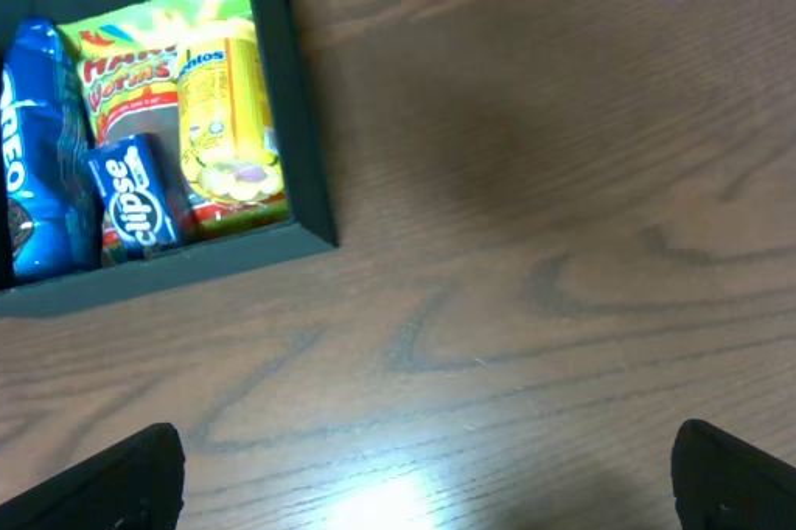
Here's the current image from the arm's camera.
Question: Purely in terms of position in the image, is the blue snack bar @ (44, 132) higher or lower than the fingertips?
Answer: Higher.

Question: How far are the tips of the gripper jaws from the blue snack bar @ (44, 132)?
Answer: About 34.0 cm.

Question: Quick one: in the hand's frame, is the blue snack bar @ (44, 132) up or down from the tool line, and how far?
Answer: Up 2.4 cm.

